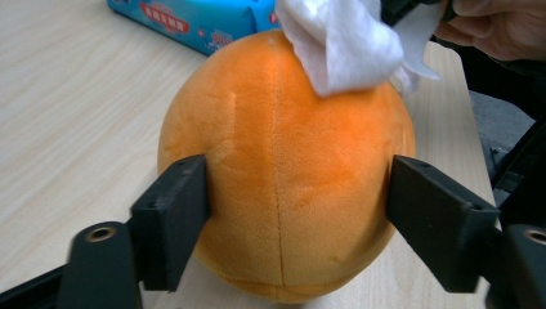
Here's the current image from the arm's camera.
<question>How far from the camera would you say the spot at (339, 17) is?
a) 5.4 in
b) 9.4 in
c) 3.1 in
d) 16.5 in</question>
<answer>c) 3.1 in</answer>
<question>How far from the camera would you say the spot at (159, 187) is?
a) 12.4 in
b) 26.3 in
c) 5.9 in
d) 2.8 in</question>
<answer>d) 2.8 in</answer>
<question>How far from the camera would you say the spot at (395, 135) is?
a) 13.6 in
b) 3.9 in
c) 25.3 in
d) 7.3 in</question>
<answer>b) 3.9 in</answer>
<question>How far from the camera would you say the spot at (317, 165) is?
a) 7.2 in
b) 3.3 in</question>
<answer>b) 3.3 in</answer>
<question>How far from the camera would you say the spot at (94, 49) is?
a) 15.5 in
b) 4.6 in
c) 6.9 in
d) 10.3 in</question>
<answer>d) 10.3 in</answer>
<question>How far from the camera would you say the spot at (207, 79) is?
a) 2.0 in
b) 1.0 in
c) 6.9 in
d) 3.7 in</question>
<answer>d) 3.7 in</answer>
